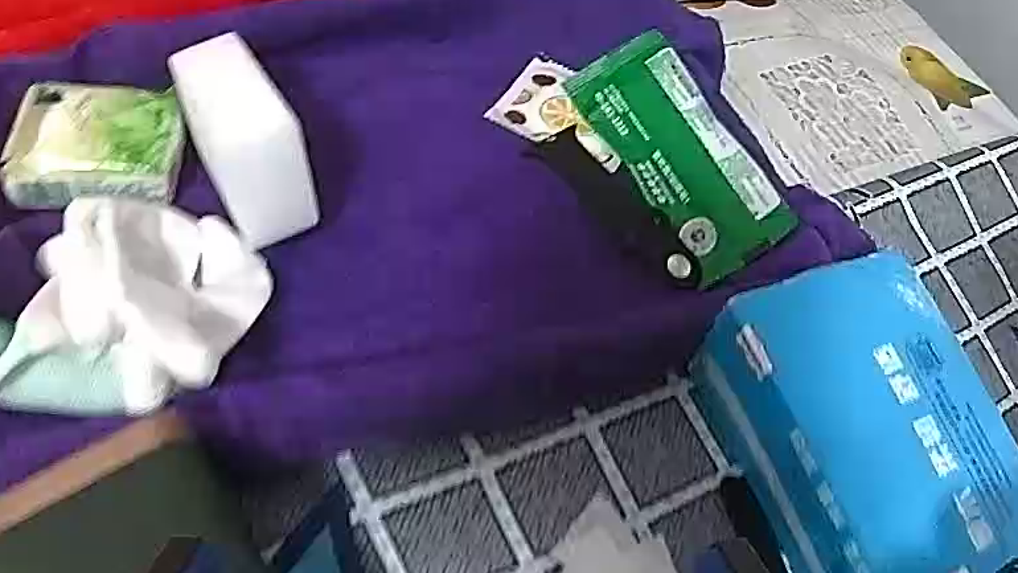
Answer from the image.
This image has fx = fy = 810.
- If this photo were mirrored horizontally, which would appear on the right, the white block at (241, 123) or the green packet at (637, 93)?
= the white block
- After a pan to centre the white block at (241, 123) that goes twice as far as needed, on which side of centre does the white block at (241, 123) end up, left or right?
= right
